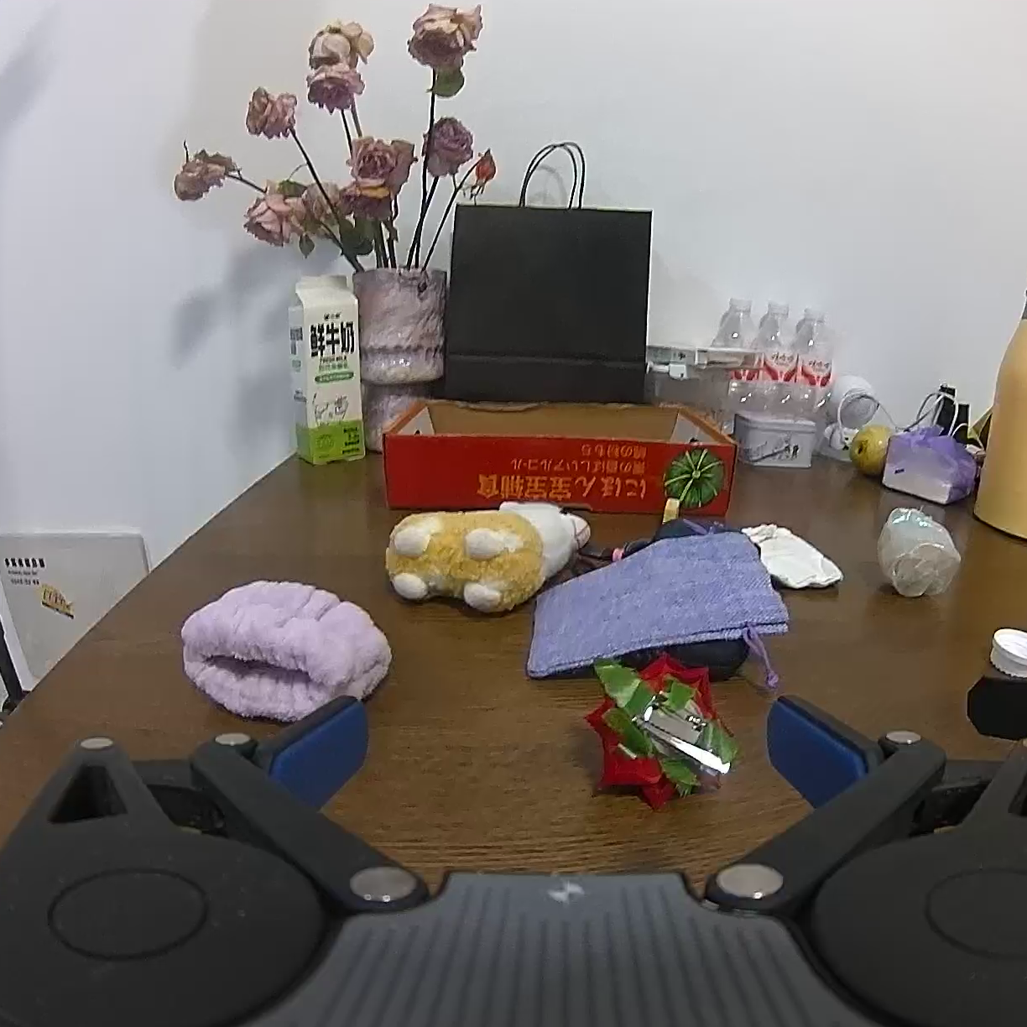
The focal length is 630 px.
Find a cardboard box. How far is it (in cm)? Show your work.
Location: (611, 458)
Edge pixels: (384, 453), (734, 462)
Apparent span = √((734 - 384)² + (462 - 453)²) = 350 px
Physical span ≈ 32.3 cm
Depth = focal length × physical span / apparent span = 630 × 32.3 / 350 = 58.1 cm
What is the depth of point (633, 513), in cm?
58.4
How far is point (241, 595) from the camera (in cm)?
28.1
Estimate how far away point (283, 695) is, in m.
0.257
